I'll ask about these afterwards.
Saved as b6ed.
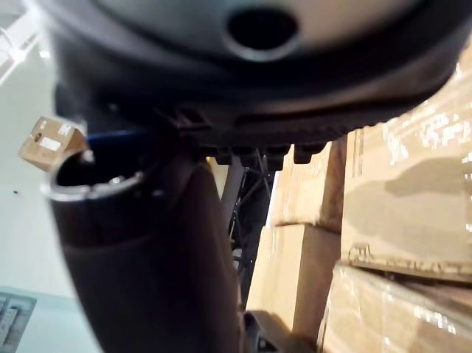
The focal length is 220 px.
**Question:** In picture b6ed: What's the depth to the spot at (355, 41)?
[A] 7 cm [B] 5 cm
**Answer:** B

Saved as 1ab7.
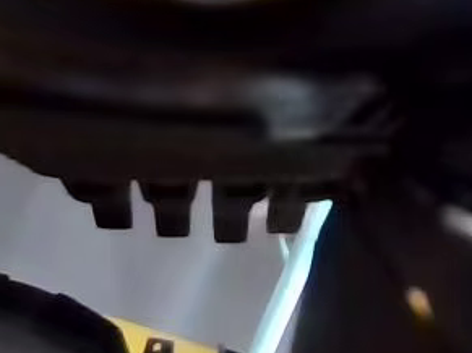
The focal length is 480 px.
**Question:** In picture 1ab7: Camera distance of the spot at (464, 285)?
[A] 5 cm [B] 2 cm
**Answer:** A

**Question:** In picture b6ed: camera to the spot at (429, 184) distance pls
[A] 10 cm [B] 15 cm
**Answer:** B

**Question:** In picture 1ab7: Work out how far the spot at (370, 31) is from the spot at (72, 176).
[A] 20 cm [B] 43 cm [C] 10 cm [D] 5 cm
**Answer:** D

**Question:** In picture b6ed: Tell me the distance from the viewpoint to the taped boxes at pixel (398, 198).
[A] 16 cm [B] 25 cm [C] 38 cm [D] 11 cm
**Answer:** A

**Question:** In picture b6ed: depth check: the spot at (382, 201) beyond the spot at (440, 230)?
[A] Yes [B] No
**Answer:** A

